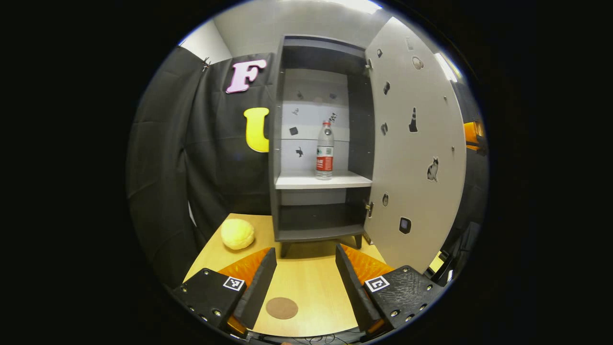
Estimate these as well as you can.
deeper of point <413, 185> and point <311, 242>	point <311, 242>
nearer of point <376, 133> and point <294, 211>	point <376, 133>
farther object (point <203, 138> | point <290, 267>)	point <203, 138>
